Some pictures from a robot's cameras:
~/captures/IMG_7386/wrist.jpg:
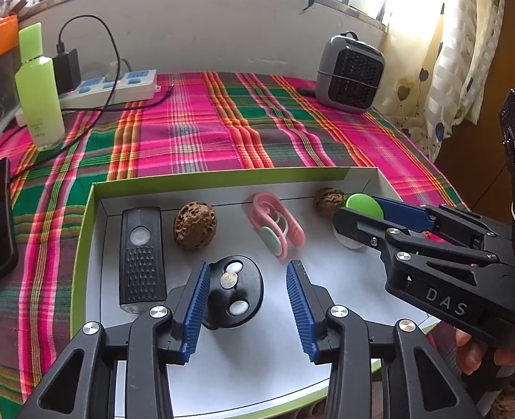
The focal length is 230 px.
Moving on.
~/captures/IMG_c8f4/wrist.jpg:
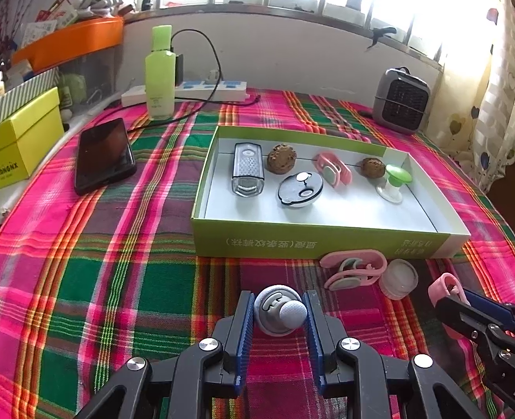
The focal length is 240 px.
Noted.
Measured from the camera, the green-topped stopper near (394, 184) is 22.7cm away.
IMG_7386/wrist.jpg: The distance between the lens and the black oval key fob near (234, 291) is 11.7cm.
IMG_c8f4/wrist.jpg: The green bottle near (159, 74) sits 29.8cm from the camera.
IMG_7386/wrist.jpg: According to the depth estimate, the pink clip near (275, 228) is 15.5cm from the camera.
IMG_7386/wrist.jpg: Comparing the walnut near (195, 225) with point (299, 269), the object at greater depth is the walnut near (195, 225).
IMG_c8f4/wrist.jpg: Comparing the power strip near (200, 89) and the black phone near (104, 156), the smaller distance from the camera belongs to the black phone.
